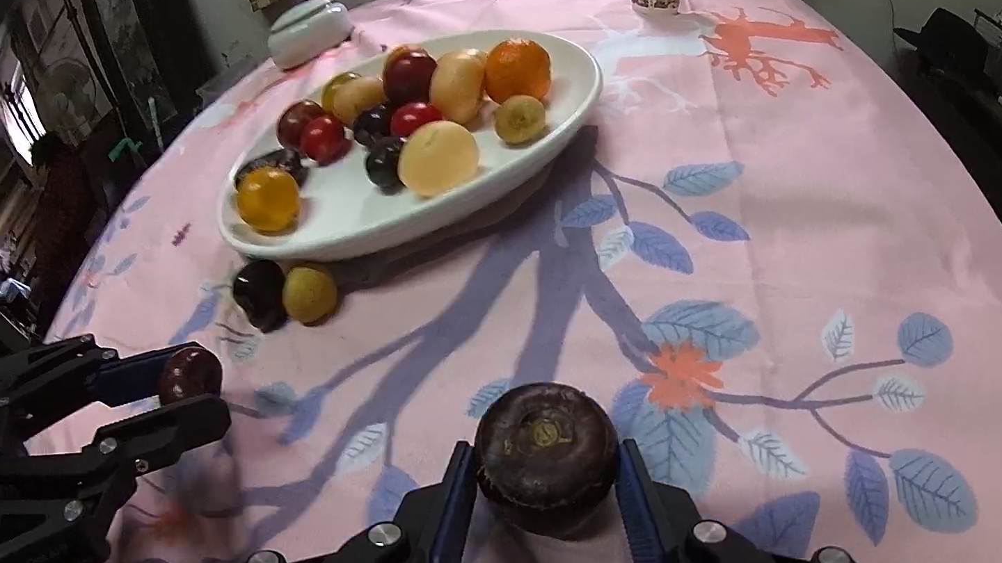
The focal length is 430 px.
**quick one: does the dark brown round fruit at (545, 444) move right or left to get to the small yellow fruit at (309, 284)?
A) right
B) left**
B) left

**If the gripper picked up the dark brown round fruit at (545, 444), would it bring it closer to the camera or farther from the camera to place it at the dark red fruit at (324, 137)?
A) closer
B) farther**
B) farther

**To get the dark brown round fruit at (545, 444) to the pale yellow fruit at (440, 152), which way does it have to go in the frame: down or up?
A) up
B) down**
A) up

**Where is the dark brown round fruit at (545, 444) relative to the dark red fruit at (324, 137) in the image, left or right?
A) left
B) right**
B) right

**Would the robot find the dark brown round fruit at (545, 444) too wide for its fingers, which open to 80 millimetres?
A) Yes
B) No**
B) No

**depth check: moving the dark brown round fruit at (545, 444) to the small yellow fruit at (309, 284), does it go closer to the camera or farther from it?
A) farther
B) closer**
A) farther

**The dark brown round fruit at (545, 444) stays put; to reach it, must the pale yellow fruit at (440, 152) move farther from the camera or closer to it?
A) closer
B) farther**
A) closer

